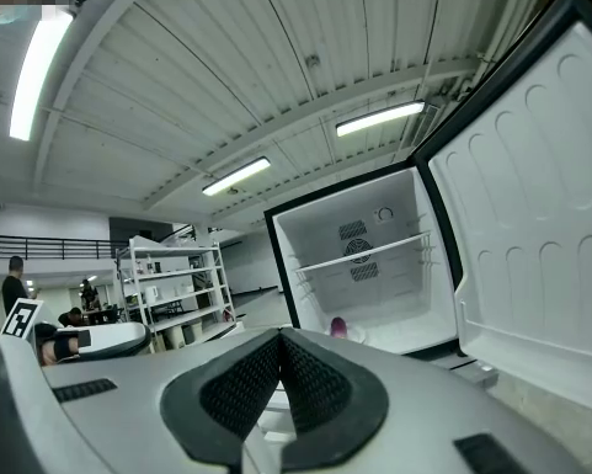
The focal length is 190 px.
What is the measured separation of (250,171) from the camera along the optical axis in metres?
2.520

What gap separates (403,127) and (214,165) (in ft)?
10.874

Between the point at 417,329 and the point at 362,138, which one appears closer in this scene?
the point at 417,329

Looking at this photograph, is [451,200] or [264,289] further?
[264,289]

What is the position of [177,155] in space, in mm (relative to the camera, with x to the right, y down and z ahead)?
(-1608, -1134, 2150)

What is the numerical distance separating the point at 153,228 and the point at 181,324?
3.108 m

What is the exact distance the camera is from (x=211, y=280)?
12.586ft

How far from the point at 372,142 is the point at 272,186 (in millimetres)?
2257

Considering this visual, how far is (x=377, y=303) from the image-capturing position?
1.901 feet

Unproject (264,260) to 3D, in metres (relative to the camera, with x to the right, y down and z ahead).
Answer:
(-0.992, 0.732, 5.680)

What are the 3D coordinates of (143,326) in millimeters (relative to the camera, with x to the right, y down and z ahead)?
(-167, 100, 155)

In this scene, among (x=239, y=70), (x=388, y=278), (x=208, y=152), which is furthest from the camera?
(x=208, y=152)

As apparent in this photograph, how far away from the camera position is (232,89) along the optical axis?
1508 mm

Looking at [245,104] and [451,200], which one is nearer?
[451,200]

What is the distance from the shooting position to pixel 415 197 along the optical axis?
0.421m

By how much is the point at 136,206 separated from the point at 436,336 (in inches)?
163.31

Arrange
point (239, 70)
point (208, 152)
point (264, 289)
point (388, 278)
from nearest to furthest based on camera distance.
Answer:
point (388, 278)
point (239, 70)
point (208, 152)
point (264, 289)

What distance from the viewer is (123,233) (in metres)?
4.274

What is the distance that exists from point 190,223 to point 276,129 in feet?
10.339

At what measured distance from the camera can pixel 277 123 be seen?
2.100m

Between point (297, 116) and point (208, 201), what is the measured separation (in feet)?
8.587

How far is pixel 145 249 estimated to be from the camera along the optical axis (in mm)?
2298

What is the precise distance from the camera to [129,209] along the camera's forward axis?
2.614 m
